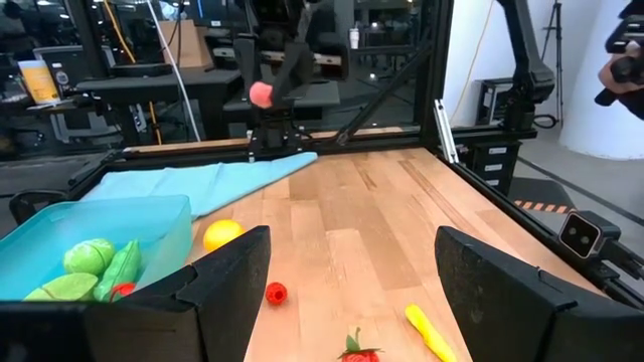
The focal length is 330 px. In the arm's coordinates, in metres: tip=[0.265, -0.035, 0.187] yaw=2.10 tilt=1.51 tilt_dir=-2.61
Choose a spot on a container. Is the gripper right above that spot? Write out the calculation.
Container: at (151, 220)
Spot straight below the gripper: below the image
Offset right in the image ~ -0.257 m
Offset up in the image ~ 0.300 m
Image right, in the arm's axes = (cos(yaw), sin(yaw)) = (cos(2.10), sin(2.10)) = (-0.505, 0.863)
Image up, in the arm's axes = (-sin(yaw), cos(yaw)) = (-0.863, -0.505)
Move = offset right * image right + offset up * image up = -0.257 * (-0.505, 0.863) + 0.300 * (-0.863, -0.505) = (-0.129, -0.373) m
Target = tip + move = (0.265, -0.035) + (-0.129, -0.373) = (0.136, -0.408) m
Distance to move = sqrt((-0.129)**2 + (-0.373)**2) = 0.395 m
Lined up (within 0.02 m)? 0.395 >= 0.02, so no
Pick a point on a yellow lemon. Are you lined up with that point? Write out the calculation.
Yellow lemon: at (224, 230)
Spot straight below the gripper: below the image
Offset right in the image ~ -0.141 m
Offset up in the image ~ 0.258 m
Image right, in the arm's axes = (cos(yaw), sin(yaw)) = (cos(2.10), sin(2.10)) = (-0.505, 0.863)
Image up, in the arm's axes = (-sin(yaw), cos(yaw)) = (-0.863, -0.505)
Move = offset right * image right + offset up * image up = -0.141 * (-0.505, 0.863) + 0.258 * (-0.863, -0.505) = (-0.151, -0.252) m
Target = tip + move = (0.265, -0.035) + (-0.151, -0.252) = (0.114, -0.287) m
Distance to move = sqrt((-0.151)**2 + (-0.252)**2) = 0.294 m
Lined up (within 0.02 m)? 0.294 >= 0.02, so no
